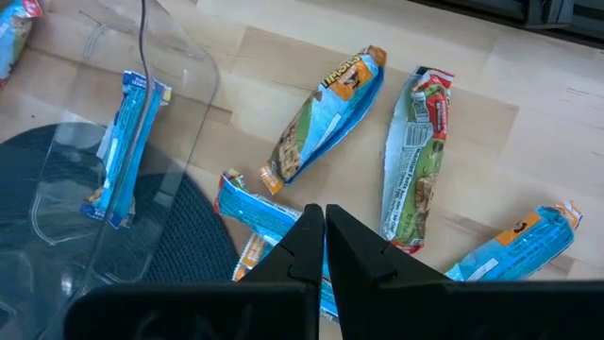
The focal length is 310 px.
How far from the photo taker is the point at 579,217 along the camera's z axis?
0.643ft

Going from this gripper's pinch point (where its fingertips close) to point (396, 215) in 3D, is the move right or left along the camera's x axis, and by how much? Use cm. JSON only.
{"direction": "right", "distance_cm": 5.6}

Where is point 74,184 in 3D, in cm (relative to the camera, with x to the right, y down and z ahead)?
(-22.3, 1.5, 29.9)

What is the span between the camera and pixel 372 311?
0.062 m

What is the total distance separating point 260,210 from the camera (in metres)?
0.235

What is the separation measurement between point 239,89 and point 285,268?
22.5 cm

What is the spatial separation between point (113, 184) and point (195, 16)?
16.3 cm

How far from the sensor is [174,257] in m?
0.274

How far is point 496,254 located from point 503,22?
162 millimetres

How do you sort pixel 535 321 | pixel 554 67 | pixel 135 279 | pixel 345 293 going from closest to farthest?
pixel 535 321 → pixel 345 293 → pixel 554 67 → pixel 135 279

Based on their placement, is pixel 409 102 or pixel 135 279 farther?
pixel 135 279

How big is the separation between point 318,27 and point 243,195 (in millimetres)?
147

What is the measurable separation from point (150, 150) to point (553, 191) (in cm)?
32.2

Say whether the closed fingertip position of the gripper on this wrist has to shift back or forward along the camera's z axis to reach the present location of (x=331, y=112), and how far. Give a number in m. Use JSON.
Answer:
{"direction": "forward", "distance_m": 0.120}

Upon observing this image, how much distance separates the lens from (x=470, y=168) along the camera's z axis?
223 mm

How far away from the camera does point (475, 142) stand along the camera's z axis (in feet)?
0.730

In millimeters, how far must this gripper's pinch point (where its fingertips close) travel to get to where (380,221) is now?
139

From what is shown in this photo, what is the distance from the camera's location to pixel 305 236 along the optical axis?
79 millimetres

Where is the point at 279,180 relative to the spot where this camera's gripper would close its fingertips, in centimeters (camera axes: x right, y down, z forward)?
(-2.6, -1.0, 12.2)

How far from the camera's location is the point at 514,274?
19.6cm

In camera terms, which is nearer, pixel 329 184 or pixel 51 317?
pixel 329 184

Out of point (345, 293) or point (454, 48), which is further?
point (454, 48)

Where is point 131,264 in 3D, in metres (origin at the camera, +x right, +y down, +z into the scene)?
(-0.157, 0.089, 0.283)

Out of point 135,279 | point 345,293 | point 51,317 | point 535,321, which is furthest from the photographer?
point 51,317

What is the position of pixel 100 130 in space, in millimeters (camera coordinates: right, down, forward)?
(-192, -37, 293)

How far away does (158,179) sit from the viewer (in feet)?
0.910

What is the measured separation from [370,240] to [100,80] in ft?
1.054
